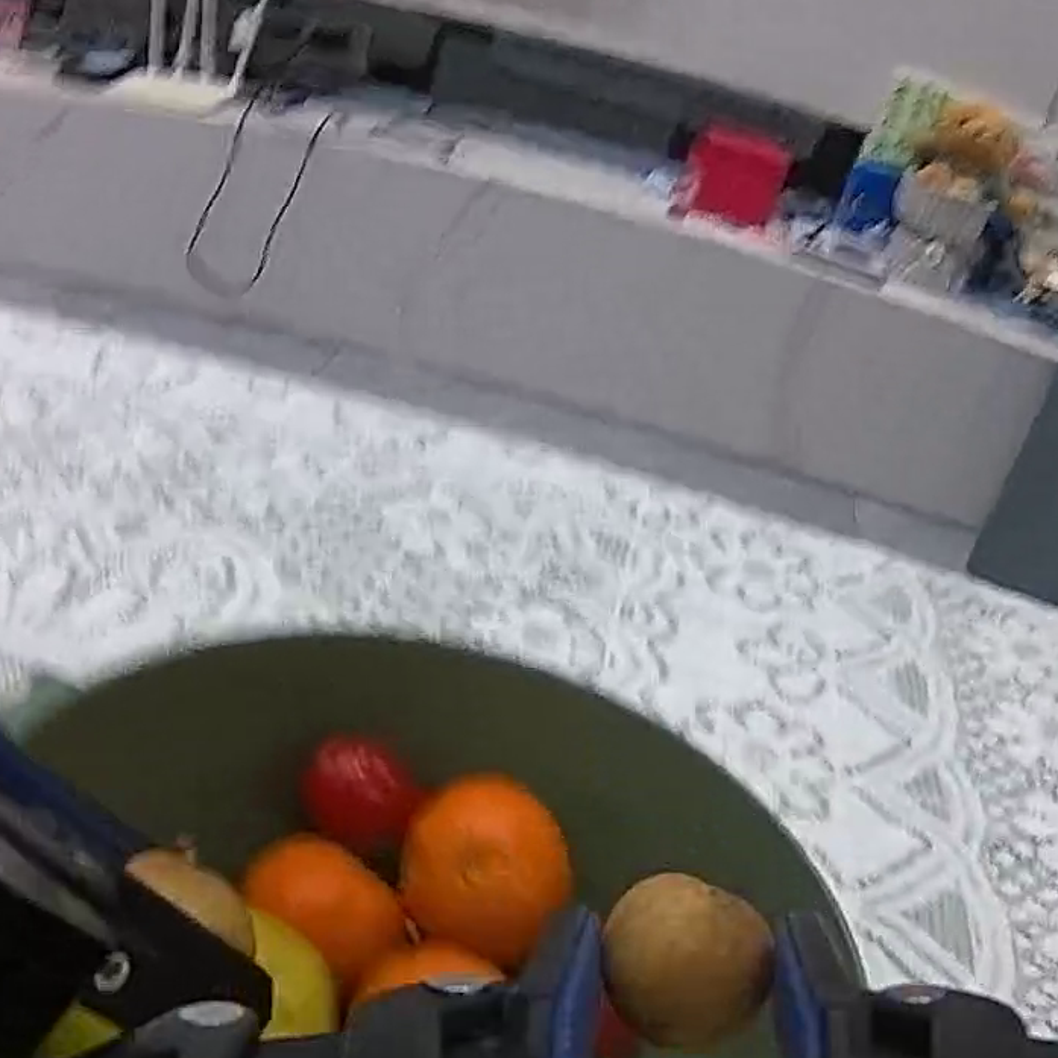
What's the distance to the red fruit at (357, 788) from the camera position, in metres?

0.274m

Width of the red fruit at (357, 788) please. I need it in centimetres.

2.9cm

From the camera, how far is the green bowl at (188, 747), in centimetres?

25.9cm

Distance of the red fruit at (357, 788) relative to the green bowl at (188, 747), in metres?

0.044m

